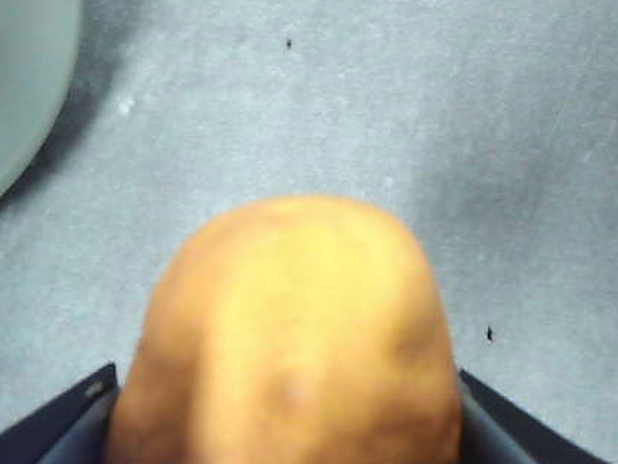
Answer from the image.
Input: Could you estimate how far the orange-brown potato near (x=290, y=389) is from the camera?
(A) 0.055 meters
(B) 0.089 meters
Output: (B)
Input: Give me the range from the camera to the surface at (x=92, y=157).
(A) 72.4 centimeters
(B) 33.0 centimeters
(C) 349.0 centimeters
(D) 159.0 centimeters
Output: (B)
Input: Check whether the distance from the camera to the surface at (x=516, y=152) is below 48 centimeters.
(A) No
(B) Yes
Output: (B)
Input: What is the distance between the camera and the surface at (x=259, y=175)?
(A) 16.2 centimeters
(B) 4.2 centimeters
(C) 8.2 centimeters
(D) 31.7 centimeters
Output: (D)
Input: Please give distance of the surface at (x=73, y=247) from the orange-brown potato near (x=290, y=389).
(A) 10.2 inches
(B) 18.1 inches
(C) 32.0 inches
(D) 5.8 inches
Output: (A)
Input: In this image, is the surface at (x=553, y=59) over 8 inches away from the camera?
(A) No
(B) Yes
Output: (B)
